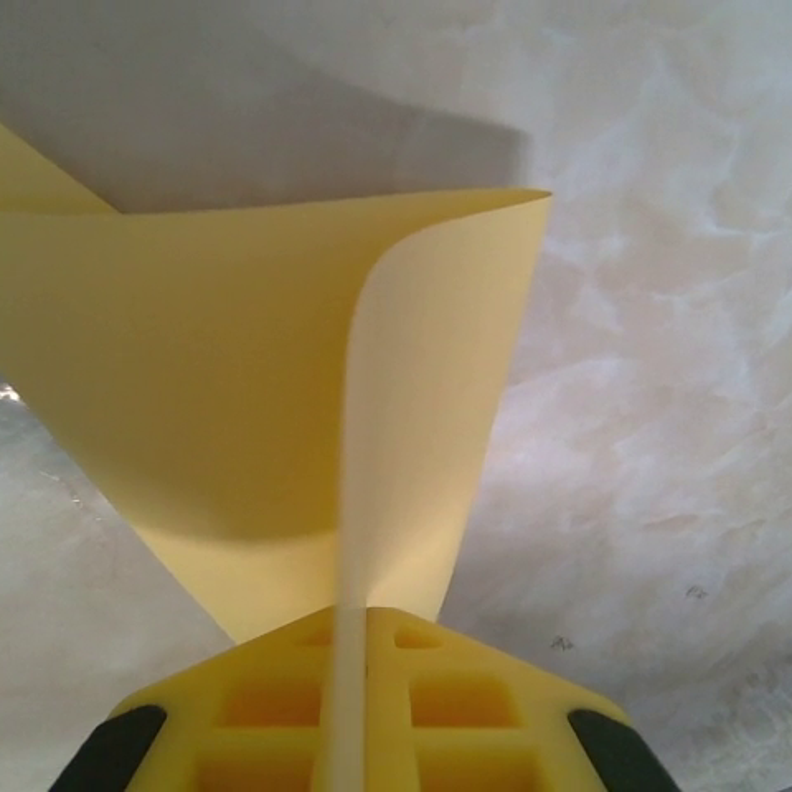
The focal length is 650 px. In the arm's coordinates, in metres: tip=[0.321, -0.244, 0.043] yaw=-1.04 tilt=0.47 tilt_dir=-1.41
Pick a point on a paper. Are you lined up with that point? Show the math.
Paper: pixel (271, 380)
Where the gripper would land: (319, 548)
Offset right in the picture ≈ -0.004 m
Offset up in the picture ≈ 0.031 m
Picture right, in the arm's axes = (cos(yaw), sin(yaw)) = (cos(-1.04), sin(-1.04)) = (0.506, -0.862)
Picture up, in the arm's axes = (-sin(yaw), cos(yaw)) = (0.862, 0.506)
Move = offset right × picture right + offset up × picture up = -0.004 × (0.506, -0.862) + 0.031 × (0.862, 0.506) = (0.025, 0.019) m
Goal = tip + move = (0.321, -0.244) + (0.025, 0.019) = (0.346, -0.225) m
Distance to move = √(0.025² + 0.019²) = 0.031 m
Lined up (within 0.02 m)? 0.031 ≥ 0.02, so no
